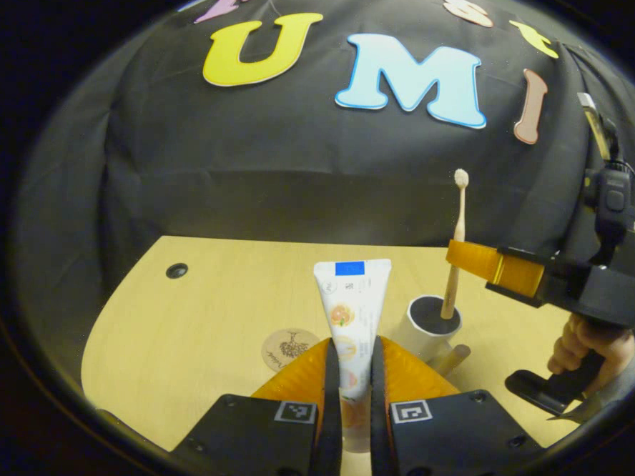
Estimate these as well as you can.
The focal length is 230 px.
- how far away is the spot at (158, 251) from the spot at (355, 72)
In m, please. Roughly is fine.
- 0.75 m
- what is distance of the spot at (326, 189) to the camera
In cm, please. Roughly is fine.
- 59 cm
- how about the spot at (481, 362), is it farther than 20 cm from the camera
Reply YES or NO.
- YES
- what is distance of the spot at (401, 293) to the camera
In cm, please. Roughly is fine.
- 44 cm
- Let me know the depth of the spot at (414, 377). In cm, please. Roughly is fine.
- 8 cm
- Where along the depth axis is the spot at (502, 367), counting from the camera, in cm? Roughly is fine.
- 24 cm
